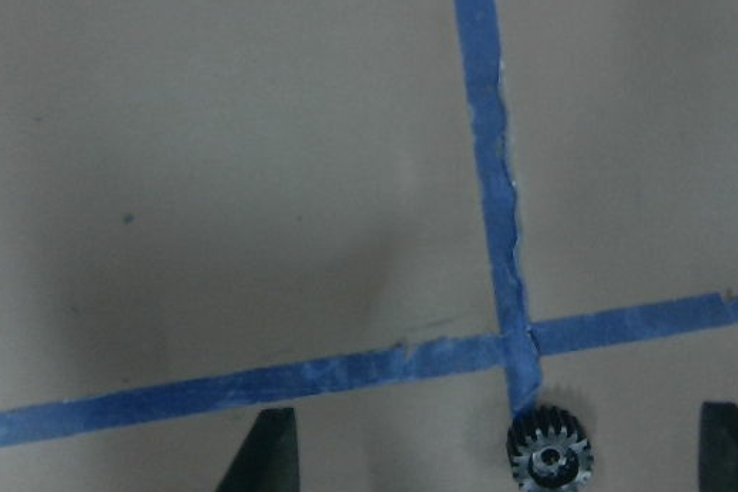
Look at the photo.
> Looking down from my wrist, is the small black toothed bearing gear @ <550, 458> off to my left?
No
